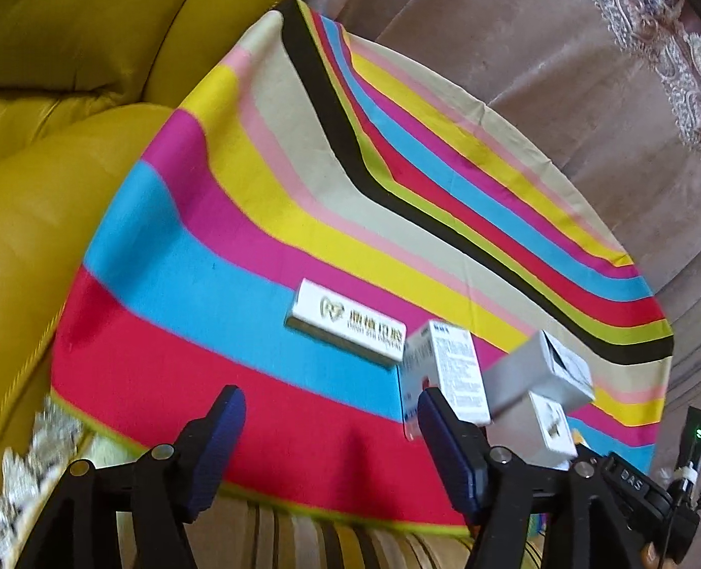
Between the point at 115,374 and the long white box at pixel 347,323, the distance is 14 cm.
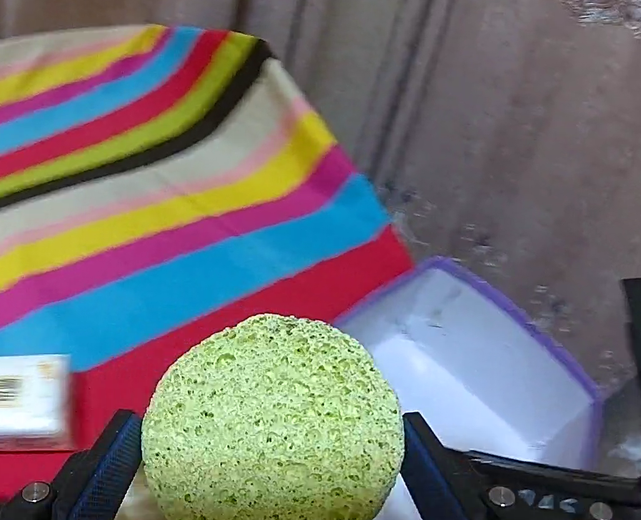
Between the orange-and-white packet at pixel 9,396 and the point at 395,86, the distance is 101 cm.
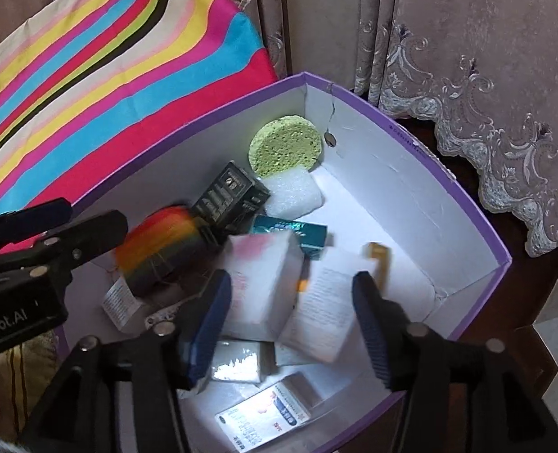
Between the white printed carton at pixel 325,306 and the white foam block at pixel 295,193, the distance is 12 cm.
